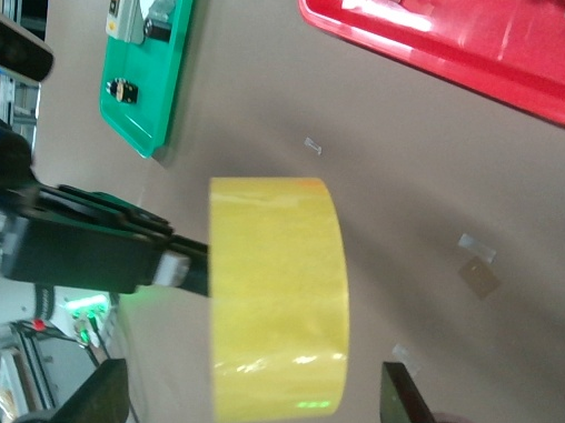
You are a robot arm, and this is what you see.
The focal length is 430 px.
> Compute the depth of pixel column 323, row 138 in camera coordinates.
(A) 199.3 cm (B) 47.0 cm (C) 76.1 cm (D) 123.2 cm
(B) 47.0 cm
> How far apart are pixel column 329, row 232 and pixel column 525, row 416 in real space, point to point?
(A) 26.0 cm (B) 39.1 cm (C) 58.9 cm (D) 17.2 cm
(A) 26.0 cm
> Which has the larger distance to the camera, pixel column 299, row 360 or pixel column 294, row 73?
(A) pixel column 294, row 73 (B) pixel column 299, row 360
(A) pixel column 294, row 73
